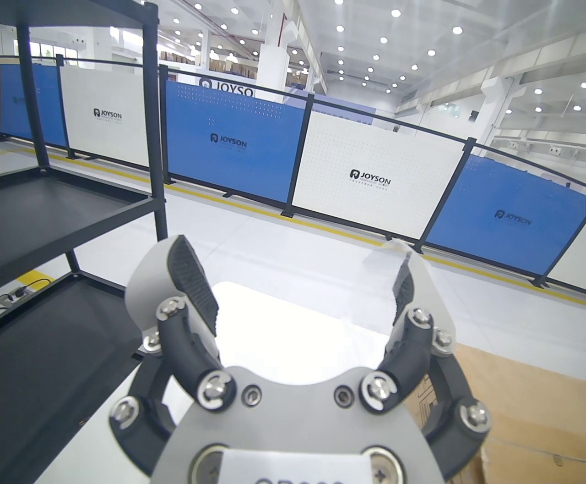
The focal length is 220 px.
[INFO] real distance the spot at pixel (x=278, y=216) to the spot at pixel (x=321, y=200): 0.50 meters
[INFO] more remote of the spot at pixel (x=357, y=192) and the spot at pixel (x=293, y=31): the spot at pixel (x=293, y=31)
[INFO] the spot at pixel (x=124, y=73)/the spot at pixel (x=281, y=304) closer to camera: the spot at pixel (x=281, y=304)
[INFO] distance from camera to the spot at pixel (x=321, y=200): 2.38 meters
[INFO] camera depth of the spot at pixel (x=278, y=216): 2.43 meters
